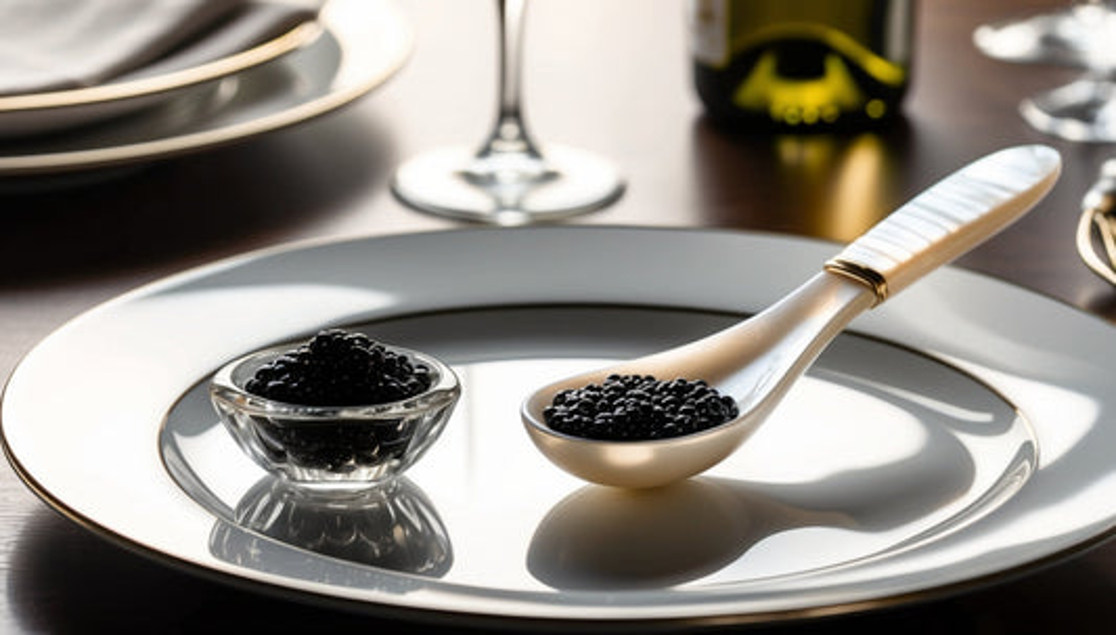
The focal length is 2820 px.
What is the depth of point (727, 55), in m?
0.915
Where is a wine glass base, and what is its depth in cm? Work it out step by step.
Location: (507, 187)
Endpoints: (392, 187), (622, 187)
Span in the image = 622 − 392 = 230 px
Physical span ≈ 7.0 cm
Depth = focal length × physical span ÷ span in the image = 2820 × 7.0 ÷ 230 = 85.8 cm
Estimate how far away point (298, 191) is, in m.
0.855
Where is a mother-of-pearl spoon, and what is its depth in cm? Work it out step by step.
Location: (802, 321)
Endpoints: (572, 472), (1054, 154)
Span in the image = √((1054 − 572)² + (472 − 154)²) = 577 px
Physical span ≈ 13.9 cm
Depth = focal length × physical span ÷ span in the image = 2820 × 13.9 ÷ 577 = 67.9 cm
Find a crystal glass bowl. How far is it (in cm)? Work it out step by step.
Location: (333, 426)
Endpoints: (220, 418), (440, 430)
Span in the image = √((440 − 220)² + (430 − 418)²) = 220 px
Physical span ≈ 4.8 cm
Depth = focal length × physical span ÷ span in the image = 2820 × 4.8 ÷ 220 = 61.5 cm
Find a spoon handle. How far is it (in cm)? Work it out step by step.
Location: (949, 219)
Endpoints: (842, 275), (1058, 156)
Span in the image = √((1058 − 842)² + (275 − 156)²) = 247 px
Physical span ≈ 6.1 cm
Depth = focal length × physical span ÷ span in the image = 2820 × 6.1 ÷ 247 = 69.6 cm
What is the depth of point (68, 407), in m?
0.634
